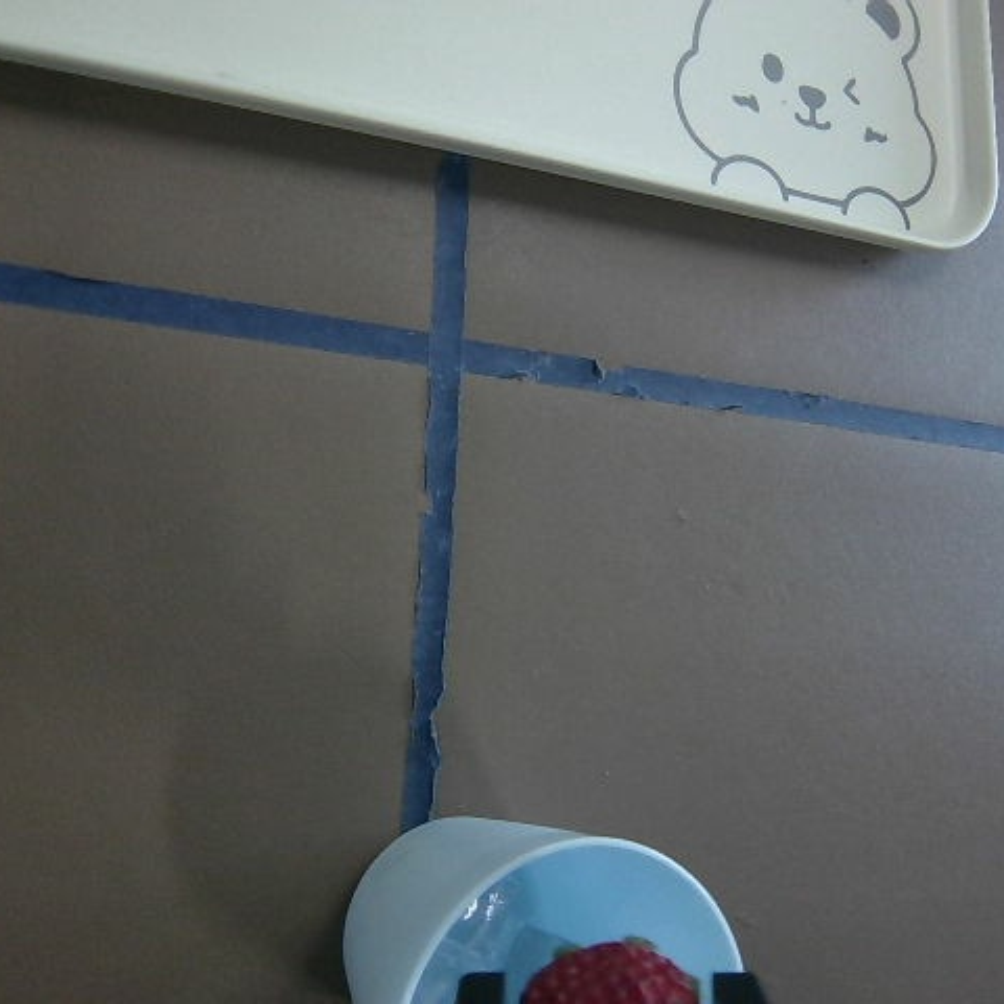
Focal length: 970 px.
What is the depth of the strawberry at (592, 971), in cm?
16.4
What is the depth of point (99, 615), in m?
0.237
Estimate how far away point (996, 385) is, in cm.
36.4
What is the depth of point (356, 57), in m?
0.276
